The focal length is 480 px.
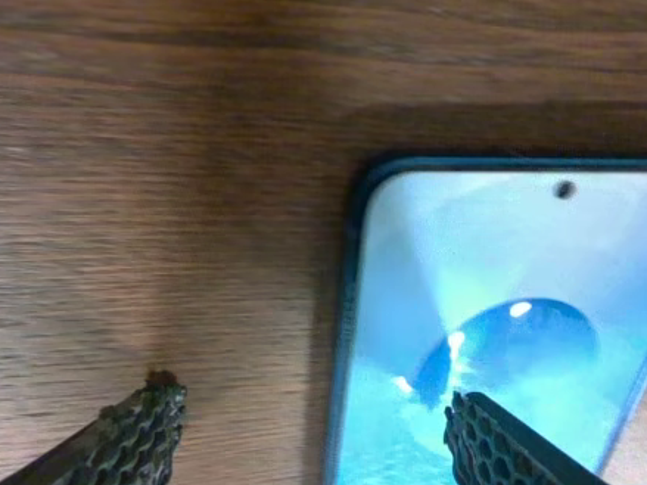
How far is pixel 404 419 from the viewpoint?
103 mm

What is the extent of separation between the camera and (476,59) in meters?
0.08

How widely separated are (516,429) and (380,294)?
0.03 m

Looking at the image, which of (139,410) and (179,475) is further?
(179,475)

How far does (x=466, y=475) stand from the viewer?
99 millimetres

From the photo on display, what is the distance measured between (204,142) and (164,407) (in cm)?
5.2

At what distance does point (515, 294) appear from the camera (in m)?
0.09

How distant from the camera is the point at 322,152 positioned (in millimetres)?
81

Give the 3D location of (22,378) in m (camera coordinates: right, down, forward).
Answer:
(-0.056, 0.025, 0.088)

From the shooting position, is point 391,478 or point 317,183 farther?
point 391,478

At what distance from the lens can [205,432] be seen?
4.06 inches

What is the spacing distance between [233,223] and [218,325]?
0.02 metres

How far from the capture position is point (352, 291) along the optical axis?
8.7cm

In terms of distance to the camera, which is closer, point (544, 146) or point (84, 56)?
point (84, 56)

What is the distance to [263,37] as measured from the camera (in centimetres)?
7.2

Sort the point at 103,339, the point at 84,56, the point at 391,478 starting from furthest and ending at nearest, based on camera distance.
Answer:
the point at 391,478 → the point at 103,339 → the point at 84,56

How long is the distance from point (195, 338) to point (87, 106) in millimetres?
46

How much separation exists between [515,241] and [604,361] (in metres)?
0.05

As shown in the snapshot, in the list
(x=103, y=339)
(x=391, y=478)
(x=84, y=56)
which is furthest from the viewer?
(x=391, y=478)

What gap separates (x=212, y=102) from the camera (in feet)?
0.24

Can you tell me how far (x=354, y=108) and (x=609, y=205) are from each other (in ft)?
0.17

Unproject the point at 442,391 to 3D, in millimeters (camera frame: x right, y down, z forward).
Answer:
(25, 31, 101)

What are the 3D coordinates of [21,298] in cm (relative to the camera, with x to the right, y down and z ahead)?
(-5.2, 1.0, 8.1)
